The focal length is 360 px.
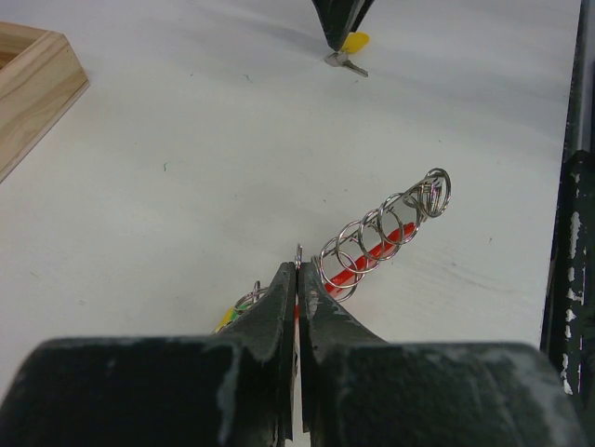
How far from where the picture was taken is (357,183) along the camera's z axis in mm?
299

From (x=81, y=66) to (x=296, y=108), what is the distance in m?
0.209

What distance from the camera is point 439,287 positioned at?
0.251 meters

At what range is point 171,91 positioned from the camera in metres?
0.357

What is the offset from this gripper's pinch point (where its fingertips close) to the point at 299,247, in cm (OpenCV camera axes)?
(0.0, -0.2, 11.3)

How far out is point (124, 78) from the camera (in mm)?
366

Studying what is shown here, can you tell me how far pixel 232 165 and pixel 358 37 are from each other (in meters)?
0.232

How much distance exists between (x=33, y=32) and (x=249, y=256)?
285mm

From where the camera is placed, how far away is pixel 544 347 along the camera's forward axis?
0.231m

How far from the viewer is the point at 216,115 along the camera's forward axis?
0.339m

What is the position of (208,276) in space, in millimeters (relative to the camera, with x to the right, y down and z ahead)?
(-65, 37, 250)

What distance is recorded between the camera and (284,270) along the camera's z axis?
0.132 metres

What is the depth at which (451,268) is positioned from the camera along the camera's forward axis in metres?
0.259

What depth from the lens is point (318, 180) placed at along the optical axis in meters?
0.300

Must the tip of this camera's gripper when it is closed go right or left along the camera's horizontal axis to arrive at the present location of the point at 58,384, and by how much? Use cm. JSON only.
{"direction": "left", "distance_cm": 1.9}

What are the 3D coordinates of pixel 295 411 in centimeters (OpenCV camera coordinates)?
(-0.2, 5.2, 9.9)

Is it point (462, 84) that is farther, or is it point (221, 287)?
point (462, 84)

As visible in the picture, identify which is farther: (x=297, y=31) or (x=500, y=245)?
(x=297, y=31)

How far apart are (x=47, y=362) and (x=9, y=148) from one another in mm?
342

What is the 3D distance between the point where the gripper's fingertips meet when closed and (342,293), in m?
0.103

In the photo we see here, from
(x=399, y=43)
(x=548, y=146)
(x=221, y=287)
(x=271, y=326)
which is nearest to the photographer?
(x=271, y=326)

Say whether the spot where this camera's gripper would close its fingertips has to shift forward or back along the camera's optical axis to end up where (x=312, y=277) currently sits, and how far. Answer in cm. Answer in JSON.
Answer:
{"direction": "back", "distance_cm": 2.6}

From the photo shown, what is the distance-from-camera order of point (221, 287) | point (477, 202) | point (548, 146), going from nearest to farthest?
1. point (221, 287)
2. point (477, 202)
3. point (548, 146)

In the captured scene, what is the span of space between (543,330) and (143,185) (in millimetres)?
309

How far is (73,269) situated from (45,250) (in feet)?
0.096

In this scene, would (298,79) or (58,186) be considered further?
(298,79)

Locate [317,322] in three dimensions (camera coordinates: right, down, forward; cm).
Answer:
(0.3, 2.3, 8.5)
